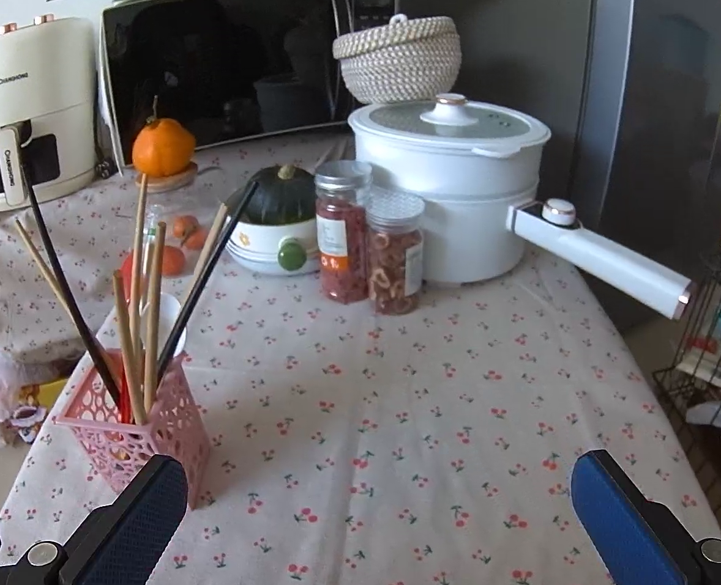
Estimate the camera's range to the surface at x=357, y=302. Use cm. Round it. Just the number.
52
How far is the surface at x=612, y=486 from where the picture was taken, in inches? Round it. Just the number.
3
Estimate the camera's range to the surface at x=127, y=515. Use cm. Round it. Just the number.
7
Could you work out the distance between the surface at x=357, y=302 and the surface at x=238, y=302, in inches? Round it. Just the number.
5
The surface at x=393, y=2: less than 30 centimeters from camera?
No.
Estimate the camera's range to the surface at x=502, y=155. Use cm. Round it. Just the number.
41
